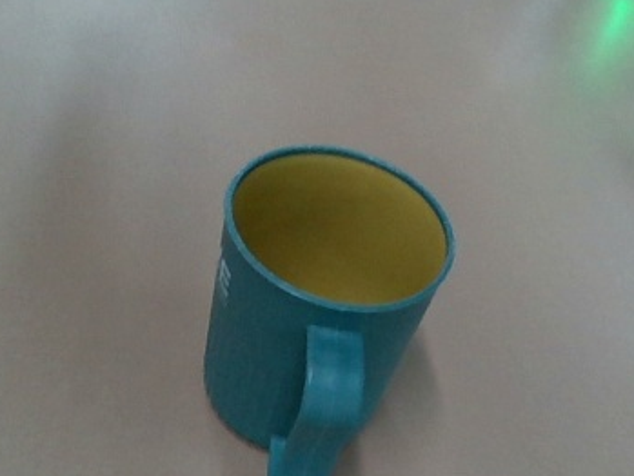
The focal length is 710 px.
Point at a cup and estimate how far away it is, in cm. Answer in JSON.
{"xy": [326, 306], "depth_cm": 20.6}
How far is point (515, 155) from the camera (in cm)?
47.0
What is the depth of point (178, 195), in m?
0.37
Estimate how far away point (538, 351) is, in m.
0.34
